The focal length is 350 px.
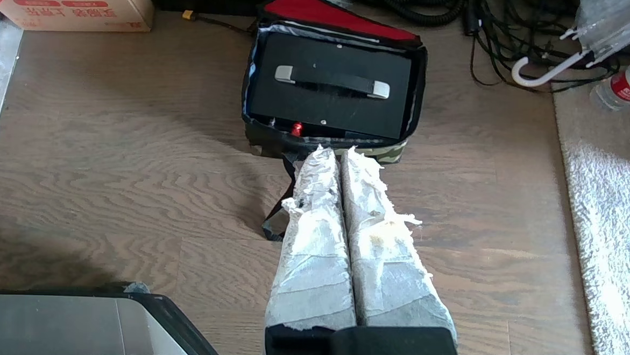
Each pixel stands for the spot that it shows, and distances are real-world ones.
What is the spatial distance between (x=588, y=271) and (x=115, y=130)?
99.5 centimetres

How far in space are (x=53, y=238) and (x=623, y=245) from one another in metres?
1.13

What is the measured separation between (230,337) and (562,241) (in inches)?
25.98

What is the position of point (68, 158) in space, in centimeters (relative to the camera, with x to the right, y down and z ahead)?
(-52.3, -4.0, 72.1)

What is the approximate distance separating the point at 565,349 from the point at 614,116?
1.597 feet

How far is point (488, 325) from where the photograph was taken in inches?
25.10

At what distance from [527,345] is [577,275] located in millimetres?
168

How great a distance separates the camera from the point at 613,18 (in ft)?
1.90

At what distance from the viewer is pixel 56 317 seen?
0.40m

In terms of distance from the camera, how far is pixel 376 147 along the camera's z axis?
0.56 m

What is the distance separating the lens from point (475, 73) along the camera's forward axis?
77.2 cm

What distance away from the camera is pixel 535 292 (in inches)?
25.77

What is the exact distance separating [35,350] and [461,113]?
0.80 meters

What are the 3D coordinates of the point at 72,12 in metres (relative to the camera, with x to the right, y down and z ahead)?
(-0.523, -0.355, 0.738)

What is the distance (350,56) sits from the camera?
2.045 ft

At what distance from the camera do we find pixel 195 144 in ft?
2.39

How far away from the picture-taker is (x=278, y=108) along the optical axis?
595 millimetres

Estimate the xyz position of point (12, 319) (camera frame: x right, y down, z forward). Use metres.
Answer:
(-0.360, 0.169, 0.400)
